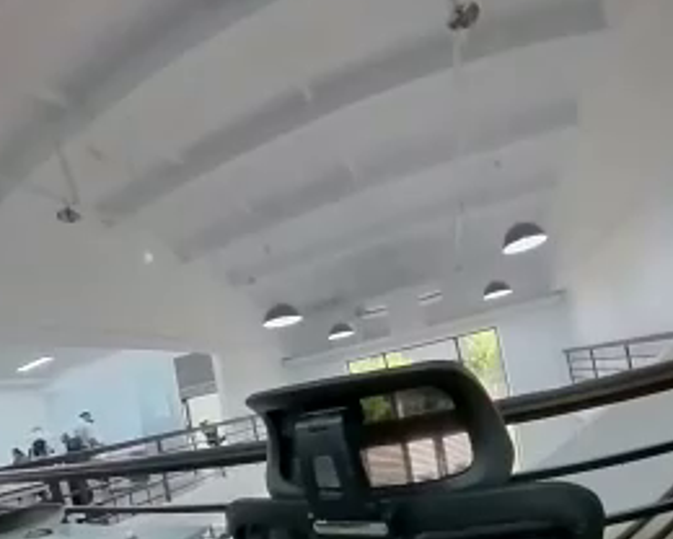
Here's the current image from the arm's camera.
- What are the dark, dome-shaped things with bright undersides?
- They are lamps hanging from the ceiling.
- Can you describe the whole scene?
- The view looks up into a bright, mostly white indoor space with a high, beamed ceiling and hanging lights. A black frame-like object fills the lower middle, with dark railings behind it. A few people are visible at the lower left, and greenery shows through a window in the background.
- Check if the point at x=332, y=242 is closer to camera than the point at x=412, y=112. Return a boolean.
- False
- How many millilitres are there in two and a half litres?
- There are 2,500 millilitres in two and a half litres.
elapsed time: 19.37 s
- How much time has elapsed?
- 19.37 seconds
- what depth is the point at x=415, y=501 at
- 38 cm.
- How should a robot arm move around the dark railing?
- It should move slowly and keep clear of the bars so it doesn't bump or snag on them.
